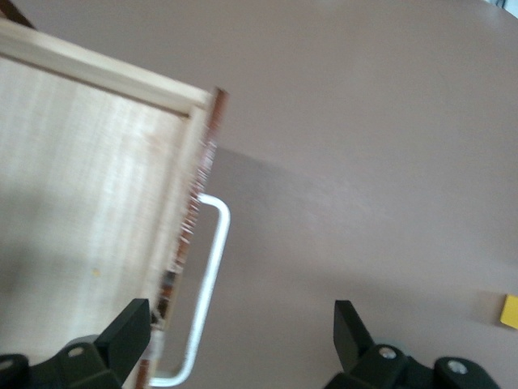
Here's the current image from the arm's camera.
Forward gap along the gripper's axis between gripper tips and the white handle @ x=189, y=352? 10.2 centimeters from the fingertips.
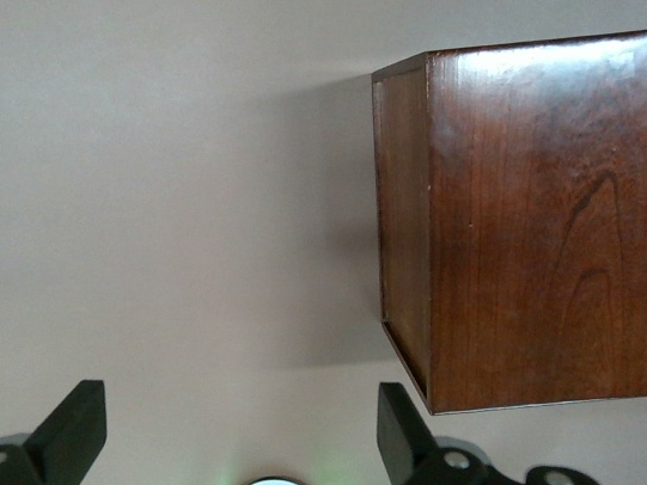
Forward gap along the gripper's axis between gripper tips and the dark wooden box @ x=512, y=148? 24.9 centimeters from the fingertips.
